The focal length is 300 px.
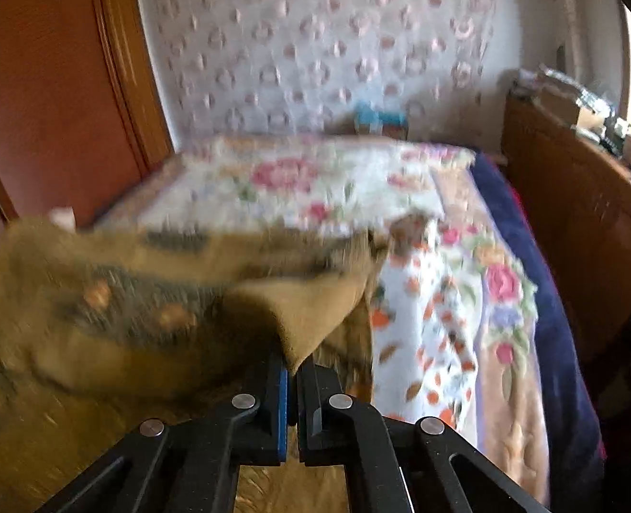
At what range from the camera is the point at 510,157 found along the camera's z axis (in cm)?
151.7

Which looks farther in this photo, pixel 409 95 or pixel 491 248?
pixel 409 95

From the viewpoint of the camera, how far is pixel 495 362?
600mm

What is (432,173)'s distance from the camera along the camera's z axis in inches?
50.80

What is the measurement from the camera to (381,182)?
4.022 feet

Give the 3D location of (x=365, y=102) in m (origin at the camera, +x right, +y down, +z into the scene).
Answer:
(0.346, -1.010, 1.751)

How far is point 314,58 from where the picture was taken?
5.227 ft

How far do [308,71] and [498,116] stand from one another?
1.323 m

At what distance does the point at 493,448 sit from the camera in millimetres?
453

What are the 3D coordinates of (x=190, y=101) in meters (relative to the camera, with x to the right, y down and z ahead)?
(-0.894, -1.161, 1.841)

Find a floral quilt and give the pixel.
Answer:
(316,182)

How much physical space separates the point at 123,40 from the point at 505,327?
5.696 feet

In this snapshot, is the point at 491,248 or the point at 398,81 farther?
the point at 398,81

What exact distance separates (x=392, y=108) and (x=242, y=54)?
1053 millimetres

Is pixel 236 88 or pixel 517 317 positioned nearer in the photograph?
pixel 517 317

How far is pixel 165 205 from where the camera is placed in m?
1.175

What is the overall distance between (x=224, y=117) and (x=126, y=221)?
4.031 feet

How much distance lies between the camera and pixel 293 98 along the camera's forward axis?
1.788 meters
